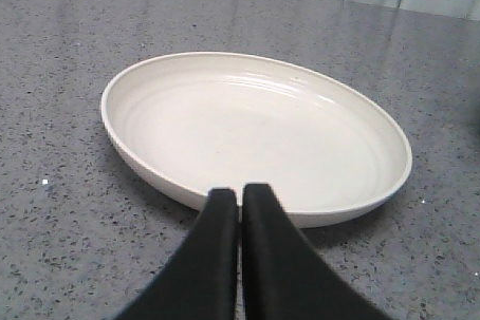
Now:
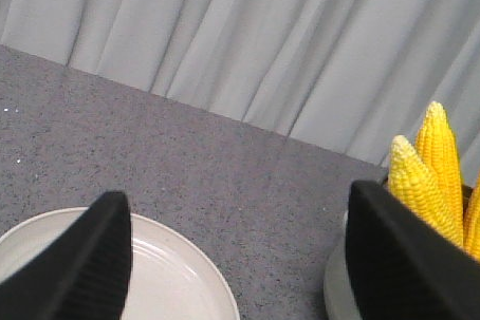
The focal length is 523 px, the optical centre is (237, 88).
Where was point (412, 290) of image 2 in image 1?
on the gripper
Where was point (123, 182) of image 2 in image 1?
[233, 46]
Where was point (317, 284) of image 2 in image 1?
[476, 117]
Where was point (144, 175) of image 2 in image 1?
[253, 42]
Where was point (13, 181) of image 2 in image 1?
[120, 49]
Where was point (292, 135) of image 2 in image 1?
[402, 7]
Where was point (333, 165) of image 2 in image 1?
[457, 27]
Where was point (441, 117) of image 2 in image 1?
out of view
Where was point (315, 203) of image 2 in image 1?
[448, 56]
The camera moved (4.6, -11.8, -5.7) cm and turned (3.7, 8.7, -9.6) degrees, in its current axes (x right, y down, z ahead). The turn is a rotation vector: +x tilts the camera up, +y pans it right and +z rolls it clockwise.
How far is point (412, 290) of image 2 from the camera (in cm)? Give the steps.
In image 1: it moves with the camera, so can't triangulate
Depth: about 8.4 cm
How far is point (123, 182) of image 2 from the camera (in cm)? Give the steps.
In image 1: (233, 46)
Lens distortion: small
Without the rotation = (233, 46) rotated by (-3.7, -8.7, 9.6) degrees = (158, 73)
Shift in y = 73 - 182 = -109 px
Pixels from centre = 73 - 88 = -15 px
Depth = (focal length * move down - pixels from centre * move ahead) / shift = (523 * (-11.8) - (-15) * (-5.7)) / (-109) = (-6171.4 - 85.5) / (-109) = -6256.9 / (-109) = 57.4 cm
